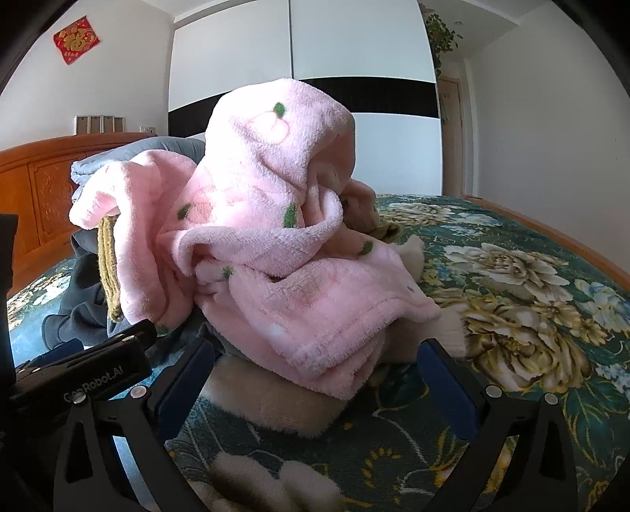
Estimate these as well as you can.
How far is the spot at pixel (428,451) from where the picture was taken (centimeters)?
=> 10.3 centimeters
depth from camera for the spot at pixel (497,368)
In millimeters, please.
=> 150 millimeters
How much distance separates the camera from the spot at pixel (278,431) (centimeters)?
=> 12.8 centimeters
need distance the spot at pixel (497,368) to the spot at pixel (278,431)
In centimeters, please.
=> 18.0 centimeters
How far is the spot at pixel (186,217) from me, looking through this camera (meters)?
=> 0.182 meters
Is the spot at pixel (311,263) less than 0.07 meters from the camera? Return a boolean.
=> false
